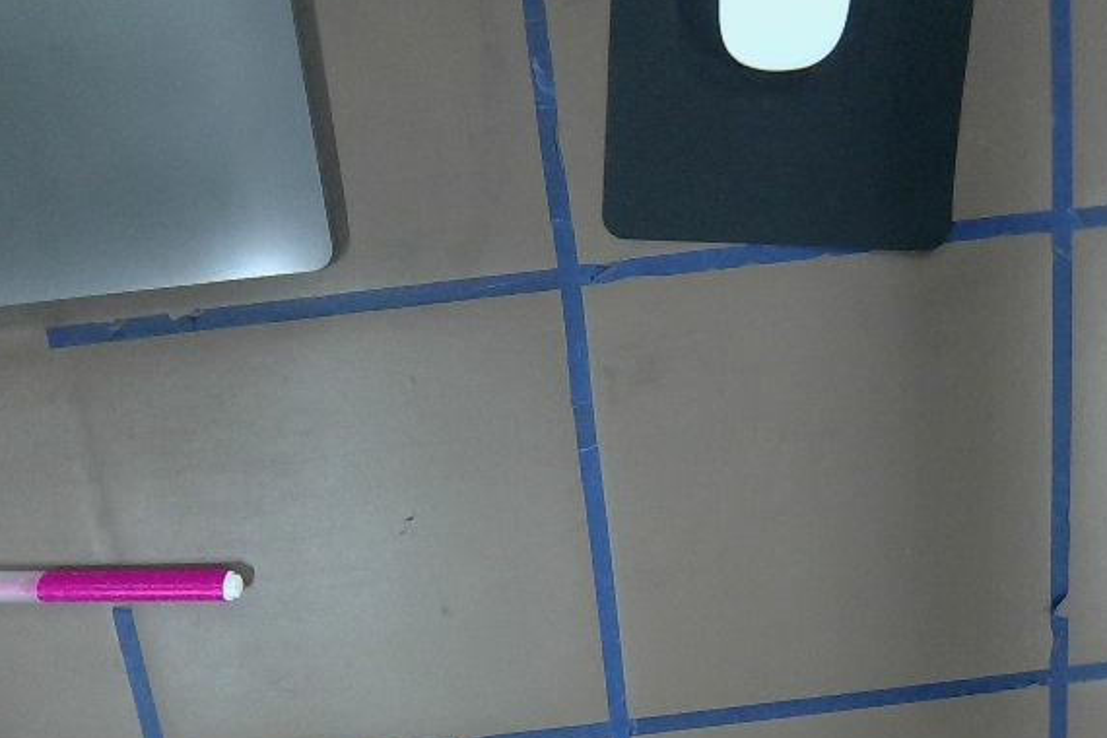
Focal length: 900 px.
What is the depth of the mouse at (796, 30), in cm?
40.6
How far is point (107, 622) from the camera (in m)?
0.459
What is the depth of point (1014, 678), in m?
0.487
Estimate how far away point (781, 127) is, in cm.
41.9
